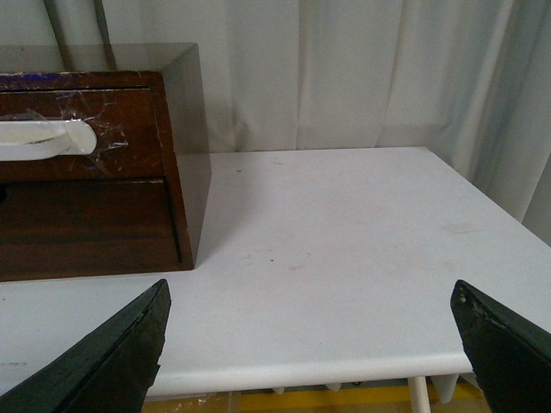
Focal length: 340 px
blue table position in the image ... not found
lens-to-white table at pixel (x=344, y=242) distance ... 441 mm
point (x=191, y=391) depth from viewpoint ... 283 mm
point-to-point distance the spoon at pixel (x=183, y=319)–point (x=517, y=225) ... no spoon visible
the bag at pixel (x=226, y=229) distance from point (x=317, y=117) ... not in frame
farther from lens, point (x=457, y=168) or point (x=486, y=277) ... point (x=457, y=168)
